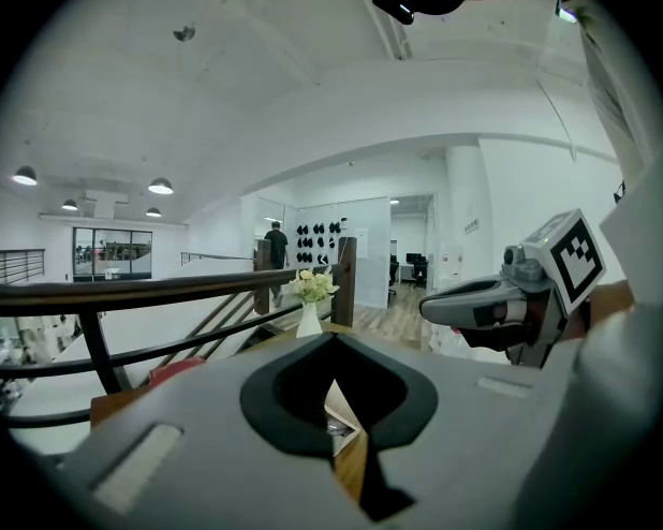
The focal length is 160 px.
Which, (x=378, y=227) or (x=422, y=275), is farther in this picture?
(x=422, y=275)

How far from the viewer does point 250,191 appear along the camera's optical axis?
2506mm

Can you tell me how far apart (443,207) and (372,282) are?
6.757 feet

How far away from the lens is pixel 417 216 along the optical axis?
13.692ft

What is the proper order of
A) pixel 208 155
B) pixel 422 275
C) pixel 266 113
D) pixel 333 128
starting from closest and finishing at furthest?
1. pixel 333 128
2. pixel 266 113
3. pixel 208 155
4. pixel 422 275

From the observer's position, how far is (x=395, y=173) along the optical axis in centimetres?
297.3

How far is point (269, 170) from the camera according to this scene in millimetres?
1975

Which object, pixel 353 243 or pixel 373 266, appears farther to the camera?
pixel 373 266

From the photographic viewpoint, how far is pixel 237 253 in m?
2.993

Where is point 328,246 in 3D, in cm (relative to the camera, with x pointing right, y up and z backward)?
(-6.5, 45.8, -389.3)

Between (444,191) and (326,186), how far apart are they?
2668 millimetres

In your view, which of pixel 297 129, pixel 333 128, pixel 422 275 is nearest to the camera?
pixel 333 128

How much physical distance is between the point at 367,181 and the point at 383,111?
7.081ft

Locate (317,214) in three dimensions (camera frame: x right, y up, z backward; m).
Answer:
(-0.374, 1.318, -4.024)

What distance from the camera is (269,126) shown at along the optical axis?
1943mm

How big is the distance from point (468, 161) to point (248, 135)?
11.132 ft

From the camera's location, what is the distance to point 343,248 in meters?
1.551

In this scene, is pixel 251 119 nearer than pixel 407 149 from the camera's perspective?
No

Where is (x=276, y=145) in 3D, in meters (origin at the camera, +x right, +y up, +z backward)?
(-0.787, 1.696, -1.888)

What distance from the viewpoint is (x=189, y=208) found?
142.42 inches

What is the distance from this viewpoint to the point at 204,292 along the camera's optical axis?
0.469 meters

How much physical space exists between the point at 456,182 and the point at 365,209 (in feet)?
6.176

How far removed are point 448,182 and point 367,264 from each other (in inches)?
91.14
